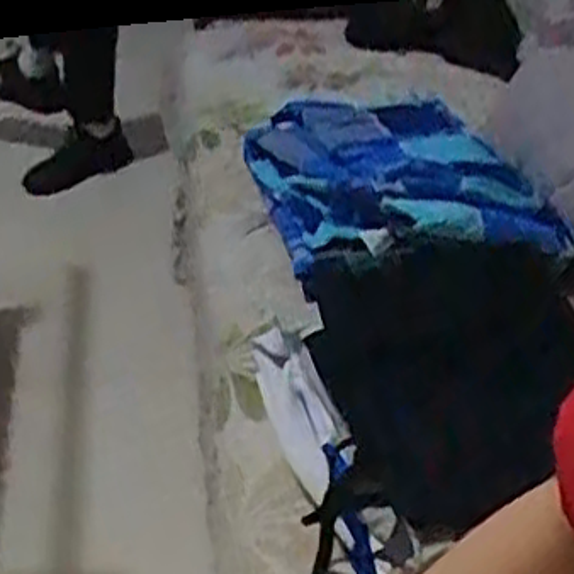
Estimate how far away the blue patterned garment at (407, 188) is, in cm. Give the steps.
Endpoints: (277, 229), (553, 207)
Real size ≈ 32.4 cm
Apparent size = √((553 − 277)² + (229 − 207)²) = 277 px
Focal length ≈ 1030 px
Depth = focal length × real size ÷ apparent size = 1030 × 32.4 ÷ 277 = 120.5 cm
